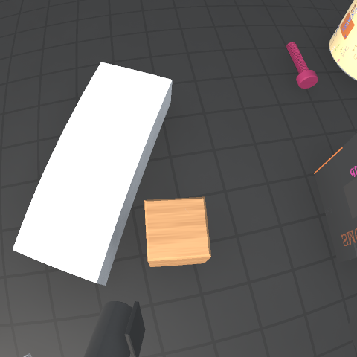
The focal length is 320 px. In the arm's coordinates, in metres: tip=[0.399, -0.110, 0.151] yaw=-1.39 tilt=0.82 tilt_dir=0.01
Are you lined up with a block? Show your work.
Block: pixel (177, 231)
Where the gripper would land if lowered vertically: (212, 311)
Offset right in the image ≈ -0.025 m
Offset up in the image ≈ 0.045 m
Image right, in the arm's axes = (cos(yaw), sin(yaw)) = (cos(-1.39), sin(-1.39)) = (0.180, -0.984)
Image up, in the arm's axes = (-sin(yaw), cos(yaw)) = (0.984, 0.180)
Move = offset right × image right + offset up × image up = -0.025 × (0.180, -0.984) + 0.045 × (0.984, 0.180) = (0.040, 0.033) m
New position = tip + move = (0.399, -0.110) + (0.040, 0.033) = (0.439, -0.077) m
Length of the move = √(0.040² + 0.033²) = 0.052 m
Lined up (within 0.02 m)? 0.052 ≥ 0.02, so no
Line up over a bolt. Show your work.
Bolt: pixel (305, 74)
Where the gripper would land if lowered vertically: (212, 311)
Offset right in the image ≈ 0.076 m
Offset up in the image ≈ 0.187 m
Image right, in the arm's axes = (cos(yaw), sin(yaw)) = (cos(-1.39), sin(-1.39)) = (0.180, -0.984)
Image up, in the arm's axes = (-sin(yaw), cos(yaw)) = (0.984, 0.180)
Move = offset right × image right + offset up × image up = 0.076 × (0.180, -0.984) + 0.187 × (0.984, 0.180) = (0.198, -0.041) m
New position = tip + move = (0.399, -0.110) + (0.198, -0.041) = (0.597, -0.151) m
Length of the move = √(0.198² + (-0.041)²) = 0.202 m
Already lined up (within 0.02 m)? 0.202 ≥ 0.02, so no
